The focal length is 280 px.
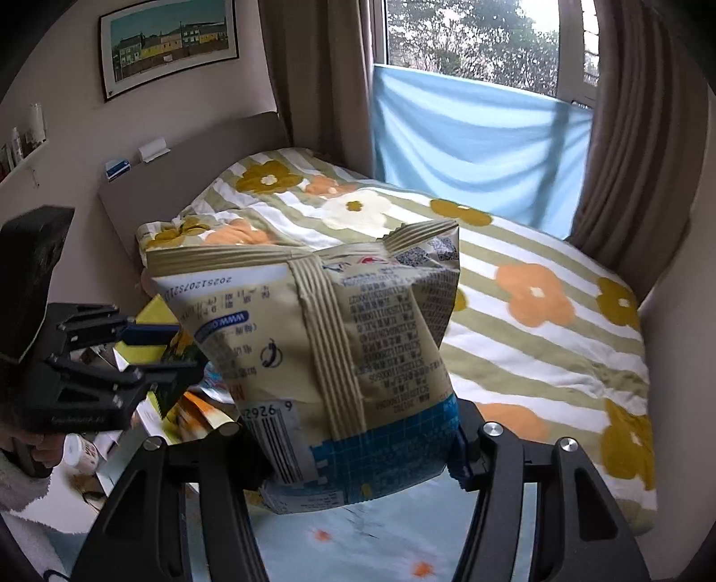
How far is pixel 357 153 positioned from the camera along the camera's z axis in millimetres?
1326

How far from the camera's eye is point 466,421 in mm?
80

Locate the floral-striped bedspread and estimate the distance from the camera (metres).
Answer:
(528,286), 0.725 metres

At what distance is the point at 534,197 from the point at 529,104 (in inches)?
17.96

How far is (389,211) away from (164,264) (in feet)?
3.325

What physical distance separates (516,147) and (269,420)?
1373 mm

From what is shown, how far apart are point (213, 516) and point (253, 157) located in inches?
58.10

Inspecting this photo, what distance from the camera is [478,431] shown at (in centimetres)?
7.5

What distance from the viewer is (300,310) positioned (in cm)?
6.8

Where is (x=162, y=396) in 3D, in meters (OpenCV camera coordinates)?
(-0.139, 0.065, 0.150)

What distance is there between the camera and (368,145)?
1.267m

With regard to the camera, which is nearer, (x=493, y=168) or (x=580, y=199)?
(x=580, y=199)

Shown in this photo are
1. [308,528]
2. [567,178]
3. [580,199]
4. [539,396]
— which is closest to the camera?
[308,528]

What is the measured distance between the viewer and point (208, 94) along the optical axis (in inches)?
35.07

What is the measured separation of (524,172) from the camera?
3.287 feet

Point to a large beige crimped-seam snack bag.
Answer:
[322,354]

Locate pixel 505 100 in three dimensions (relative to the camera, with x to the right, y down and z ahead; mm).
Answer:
(647, -899, 820)

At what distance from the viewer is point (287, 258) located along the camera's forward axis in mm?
78

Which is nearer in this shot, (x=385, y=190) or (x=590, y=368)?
(x=590, y=368)
